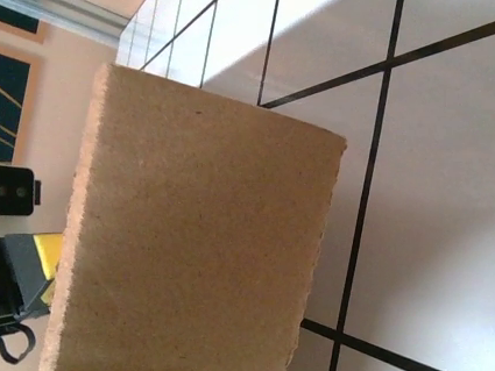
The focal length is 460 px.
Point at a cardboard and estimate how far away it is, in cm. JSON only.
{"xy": [202, 195], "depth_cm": 9.7}
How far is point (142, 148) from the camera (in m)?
0.09
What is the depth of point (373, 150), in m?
0.17
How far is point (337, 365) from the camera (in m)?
0.17
